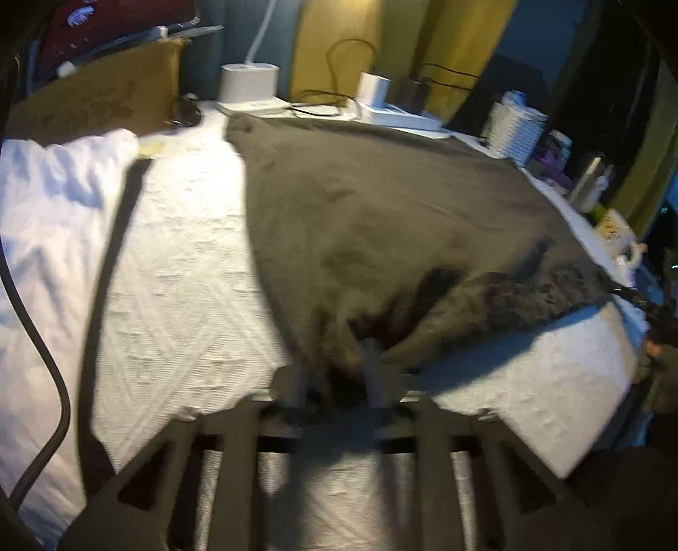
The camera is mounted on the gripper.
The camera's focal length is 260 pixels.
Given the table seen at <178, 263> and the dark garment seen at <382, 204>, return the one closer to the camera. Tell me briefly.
That would be the table.

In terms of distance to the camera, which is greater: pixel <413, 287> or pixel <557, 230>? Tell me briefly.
Pixel <557, 230>.

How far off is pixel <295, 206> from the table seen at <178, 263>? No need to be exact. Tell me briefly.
About 9 centimeters.

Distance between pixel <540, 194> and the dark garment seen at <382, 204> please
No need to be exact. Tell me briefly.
My estimate is 35 centimeters.

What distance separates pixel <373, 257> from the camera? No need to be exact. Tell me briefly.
The camera is 15 centimeters from pixel <373, 257>.

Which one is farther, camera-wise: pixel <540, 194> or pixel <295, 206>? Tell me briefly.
Pixel <540, 194> lies farther out.

